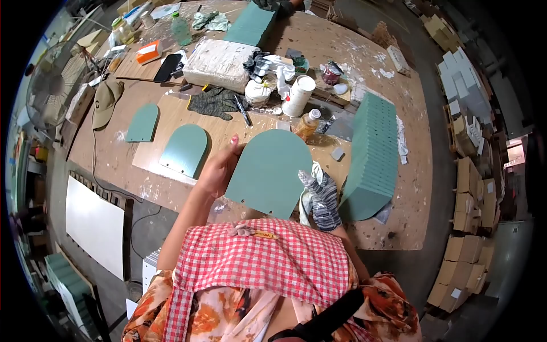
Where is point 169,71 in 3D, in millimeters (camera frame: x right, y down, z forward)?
(-444, -436, 553)

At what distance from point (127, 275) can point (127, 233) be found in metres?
0.513

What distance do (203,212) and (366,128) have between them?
1.768ft

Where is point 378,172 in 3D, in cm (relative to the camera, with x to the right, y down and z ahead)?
(32.8, -0.2, 47.9)

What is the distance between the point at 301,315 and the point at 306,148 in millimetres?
290

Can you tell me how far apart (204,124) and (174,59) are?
374 mm

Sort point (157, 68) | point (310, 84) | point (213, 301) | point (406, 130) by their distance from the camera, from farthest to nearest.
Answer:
point (406, 130)
point (157, 68)
point (310, 84)
point (213, 301)

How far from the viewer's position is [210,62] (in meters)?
0.521

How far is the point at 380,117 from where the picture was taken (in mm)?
528

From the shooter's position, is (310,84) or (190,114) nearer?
(310,84)

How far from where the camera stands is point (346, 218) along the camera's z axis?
58.5 centimetres

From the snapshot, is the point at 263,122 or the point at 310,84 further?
the point at 263,122

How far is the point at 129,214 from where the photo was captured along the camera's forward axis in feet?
3.968

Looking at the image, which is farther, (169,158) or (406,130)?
(406,130)

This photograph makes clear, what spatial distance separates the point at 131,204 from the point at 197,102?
4.449 feet

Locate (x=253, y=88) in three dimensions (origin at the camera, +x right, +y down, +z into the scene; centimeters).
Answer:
(-6.8, -28.8, 54.5)

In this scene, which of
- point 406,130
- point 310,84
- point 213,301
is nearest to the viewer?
point 213,301

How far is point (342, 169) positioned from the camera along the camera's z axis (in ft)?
2.058

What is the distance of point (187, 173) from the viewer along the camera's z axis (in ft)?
1.685

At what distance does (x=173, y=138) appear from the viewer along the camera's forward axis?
535 mm

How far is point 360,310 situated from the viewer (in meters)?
0.145

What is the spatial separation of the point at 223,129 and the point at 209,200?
1.075 feet

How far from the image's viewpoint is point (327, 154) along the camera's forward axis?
625 mm
